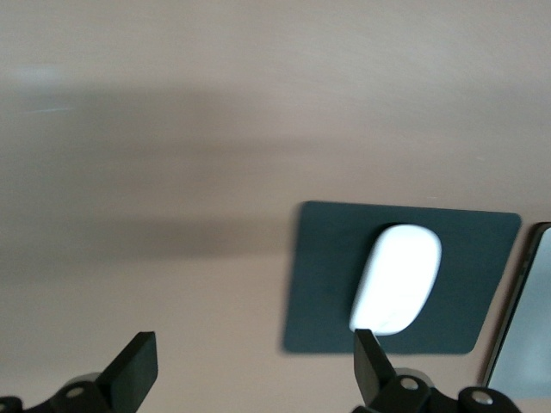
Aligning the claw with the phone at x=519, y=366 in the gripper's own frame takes 26.8 centimetres to the right and 12.1 centimetres down.
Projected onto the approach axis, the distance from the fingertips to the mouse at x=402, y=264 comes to 11.1 centimetres.
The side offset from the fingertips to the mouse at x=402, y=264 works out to 11.2 centimetres to the right.
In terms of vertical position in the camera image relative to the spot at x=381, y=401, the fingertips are further up.
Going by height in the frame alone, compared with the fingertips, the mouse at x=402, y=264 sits higher.
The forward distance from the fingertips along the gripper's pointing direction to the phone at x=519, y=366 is 18.0 centimetres.
